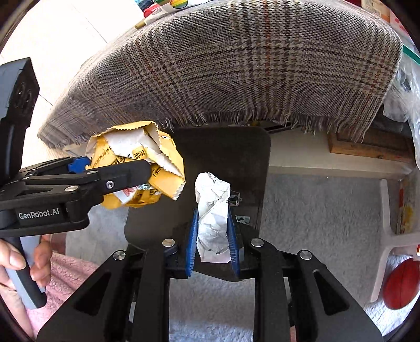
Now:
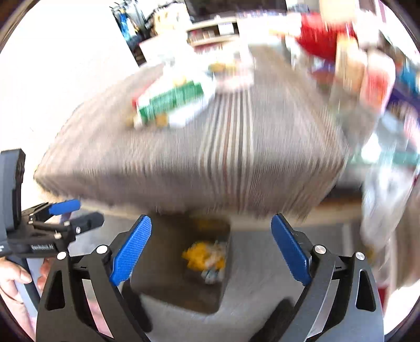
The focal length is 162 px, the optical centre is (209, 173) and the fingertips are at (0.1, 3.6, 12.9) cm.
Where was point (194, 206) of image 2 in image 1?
[220, 110]
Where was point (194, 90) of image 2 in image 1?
out of view
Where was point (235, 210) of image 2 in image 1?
[277, 118]
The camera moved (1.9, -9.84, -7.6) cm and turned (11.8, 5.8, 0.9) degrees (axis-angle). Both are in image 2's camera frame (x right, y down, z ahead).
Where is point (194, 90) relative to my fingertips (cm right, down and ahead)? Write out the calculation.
In image 1: out of view, so can't triangulate
Depth ≈ 19.2 cm
Right of the camera ≈ -1.9 cm
Down from the camera ≈ -10.8 cm
Offset = (right, down, depth) - fingertips = (-1.9, -10.8, 19.2) - (0.1, 3.6, 12.9) = (-2.0, -14.4, 6.3) cm
Is that point where the fingertips would close? no
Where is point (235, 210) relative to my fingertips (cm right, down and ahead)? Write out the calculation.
In image 1: (277, 118)
Lens distortion: too large to triangulate
Depth ≈ 28.1 cm
Right of the camera ≈ 4.6 cm
Down from the camera ≈ 6.7 cm
Offset = (right, down, depth) - fingertips = (4.6, 6.7, 28.1) - (0.1, 3.6, 12.9) = (4.5, 3.1, 15.2) cm
Is that point where the fingertips would close? no
